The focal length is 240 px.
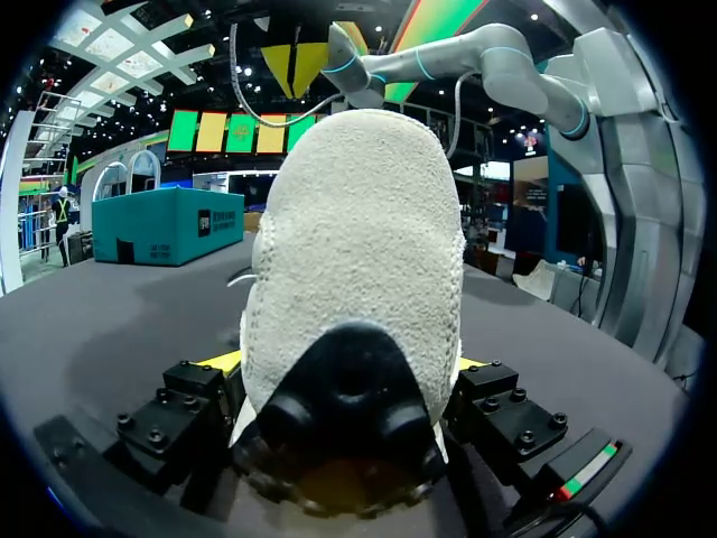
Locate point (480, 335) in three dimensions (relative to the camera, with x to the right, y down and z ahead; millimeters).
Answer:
(120, 63, 190)

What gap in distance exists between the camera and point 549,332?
7.27 inches

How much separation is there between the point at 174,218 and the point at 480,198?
293.5cm

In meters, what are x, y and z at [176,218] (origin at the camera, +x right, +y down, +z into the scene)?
(-0.300, -0.087, 0.323)

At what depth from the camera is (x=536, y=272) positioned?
1.647m

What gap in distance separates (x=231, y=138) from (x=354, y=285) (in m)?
5.872

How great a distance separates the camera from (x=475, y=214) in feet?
8.336

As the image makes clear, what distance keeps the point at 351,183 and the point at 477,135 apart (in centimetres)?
298.8

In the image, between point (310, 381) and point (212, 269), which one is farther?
point (212, 269)

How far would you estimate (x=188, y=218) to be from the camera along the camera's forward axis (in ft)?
1.189

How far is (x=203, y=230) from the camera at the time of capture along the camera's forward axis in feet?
1.393

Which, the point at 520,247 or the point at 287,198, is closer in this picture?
the point at 287,198

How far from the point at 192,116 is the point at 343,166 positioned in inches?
256.29

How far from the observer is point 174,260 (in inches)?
13.20

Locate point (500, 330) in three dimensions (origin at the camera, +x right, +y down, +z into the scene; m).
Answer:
(0.152, 0.063, 0.200)

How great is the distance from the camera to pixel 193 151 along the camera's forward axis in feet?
13.634

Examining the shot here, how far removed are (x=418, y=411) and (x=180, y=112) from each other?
6.667m

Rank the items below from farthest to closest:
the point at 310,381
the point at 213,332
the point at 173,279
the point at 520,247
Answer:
the point at 520,247 > the point at 173,279 > the point at 213,332 > the point at 310,381

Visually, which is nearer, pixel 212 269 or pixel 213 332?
pixel 213 332

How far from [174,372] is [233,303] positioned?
7.08 inches

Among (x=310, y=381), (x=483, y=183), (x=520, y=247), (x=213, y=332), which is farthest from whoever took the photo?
(x=520, y=247)

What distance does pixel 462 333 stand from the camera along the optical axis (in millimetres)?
196

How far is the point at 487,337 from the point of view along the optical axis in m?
0.185
